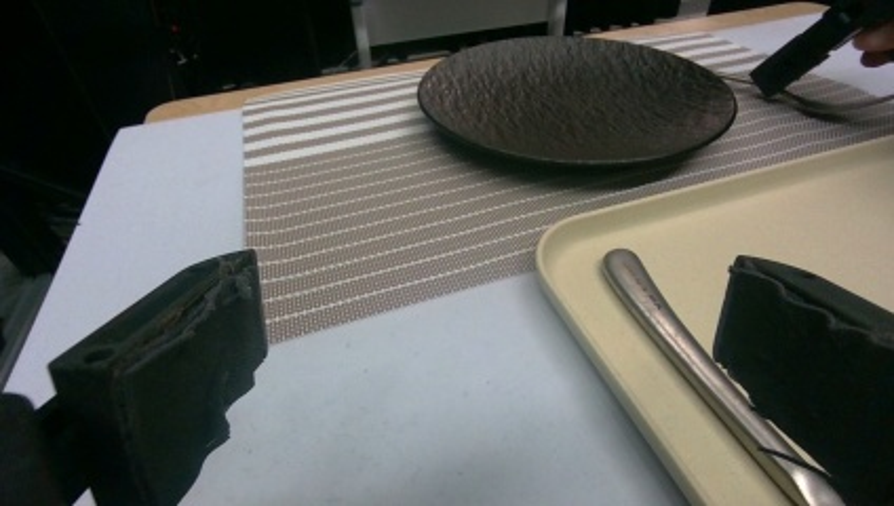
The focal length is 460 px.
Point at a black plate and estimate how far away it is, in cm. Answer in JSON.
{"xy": [564, 100], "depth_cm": 33.3}
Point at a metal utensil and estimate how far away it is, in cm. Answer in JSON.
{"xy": [800, 479], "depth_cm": 13.6}
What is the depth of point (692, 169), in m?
0.271
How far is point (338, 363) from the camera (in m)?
0.180
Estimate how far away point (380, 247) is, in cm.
22.9
